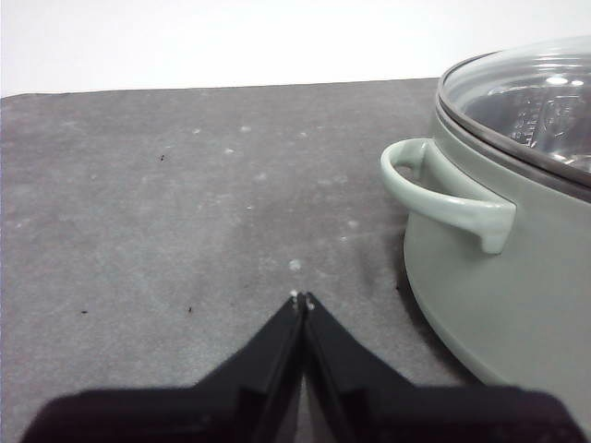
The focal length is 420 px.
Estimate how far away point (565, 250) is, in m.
0.154
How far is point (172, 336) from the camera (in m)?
0.271
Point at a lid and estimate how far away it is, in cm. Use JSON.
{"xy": [522, 99], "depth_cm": 28.8}
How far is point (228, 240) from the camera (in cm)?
35.4
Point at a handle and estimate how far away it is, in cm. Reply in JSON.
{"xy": [487, 216], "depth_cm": 16.7}
